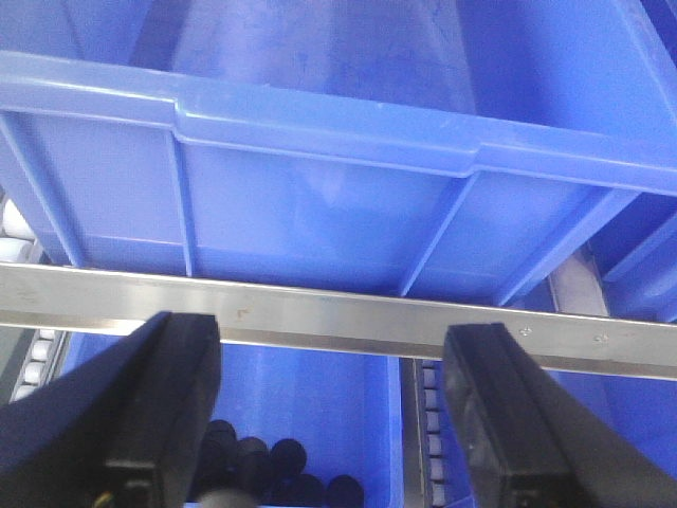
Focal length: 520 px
As far as I can tell, the steel rail at (350,316) is 0.381 meters from the camera.
As for the point at (39,82) and the point at (151,465), the farther away is the point at (39,82).
Comparing the point at (520,144) and the point at (638,316), the more distant object is the point at (638,316).
